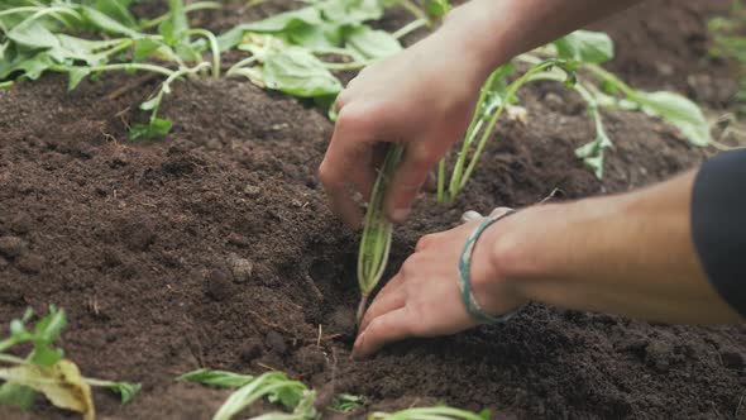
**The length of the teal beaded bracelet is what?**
60 millimeters

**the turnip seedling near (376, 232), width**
18 millimeters

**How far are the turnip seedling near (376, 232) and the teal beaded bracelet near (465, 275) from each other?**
109 millimeters

